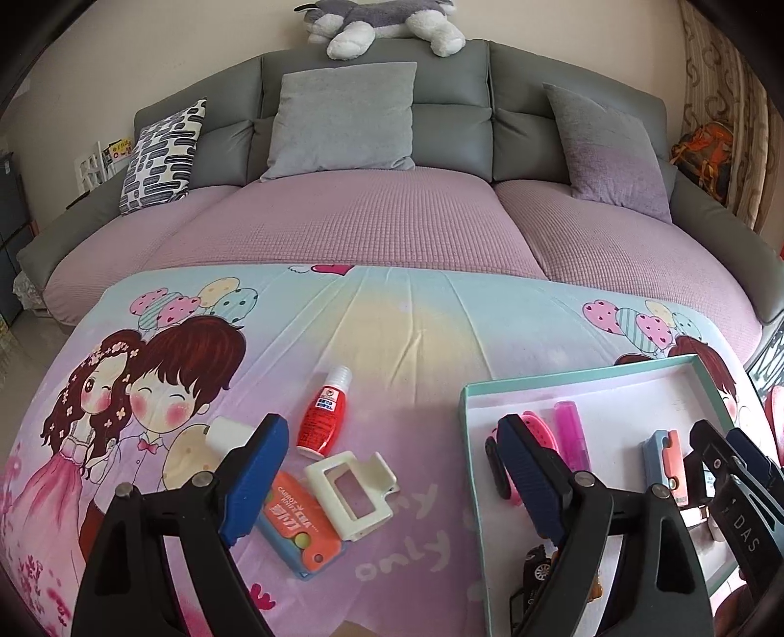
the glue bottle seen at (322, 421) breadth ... 1.0 inches
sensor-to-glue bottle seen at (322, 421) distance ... 7.8 inches
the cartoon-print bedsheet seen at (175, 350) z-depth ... 10.1 inches
